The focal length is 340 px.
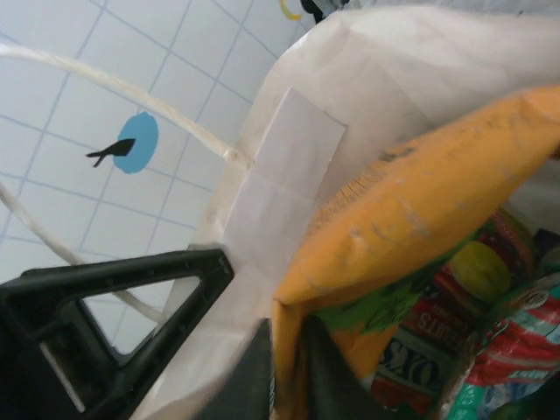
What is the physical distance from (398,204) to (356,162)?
9.7 centimetres

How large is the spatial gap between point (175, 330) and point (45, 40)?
1.279 ft

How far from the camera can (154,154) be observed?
18.63 inches

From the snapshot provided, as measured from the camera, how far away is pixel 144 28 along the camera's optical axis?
1.398 ft

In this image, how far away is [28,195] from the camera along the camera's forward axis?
1.282 feet

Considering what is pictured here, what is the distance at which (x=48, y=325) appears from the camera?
0.369 feet

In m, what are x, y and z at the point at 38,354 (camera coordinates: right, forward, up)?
(-0.079, 0.109, -0.046)

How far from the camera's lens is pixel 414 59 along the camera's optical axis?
0.12 m

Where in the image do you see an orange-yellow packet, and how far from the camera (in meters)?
(420,201), 0.086 meters

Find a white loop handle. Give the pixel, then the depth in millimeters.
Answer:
(131, 90), 434 millimeters

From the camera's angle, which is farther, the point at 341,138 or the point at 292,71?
the point at 341,138

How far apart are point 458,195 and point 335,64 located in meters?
0.08

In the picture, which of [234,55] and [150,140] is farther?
[234,55]

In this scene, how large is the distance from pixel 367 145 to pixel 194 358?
136 mm

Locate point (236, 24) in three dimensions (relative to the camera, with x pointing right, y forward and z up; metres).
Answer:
(-0.069, 0.504, 0.275)

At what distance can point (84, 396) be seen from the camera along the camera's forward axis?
11.5 centimetres

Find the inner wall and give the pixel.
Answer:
(289,166)

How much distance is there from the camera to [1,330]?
10.5 centimetres

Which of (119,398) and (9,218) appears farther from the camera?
(9,218)

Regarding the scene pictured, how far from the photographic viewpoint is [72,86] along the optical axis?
392mm
